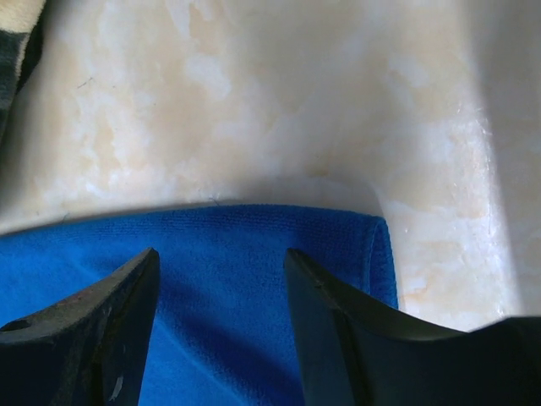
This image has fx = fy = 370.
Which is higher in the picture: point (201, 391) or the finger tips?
The finger tips.
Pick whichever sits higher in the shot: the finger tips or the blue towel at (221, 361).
The finger tips.
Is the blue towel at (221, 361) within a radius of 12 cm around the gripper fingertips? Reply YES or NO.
YES.
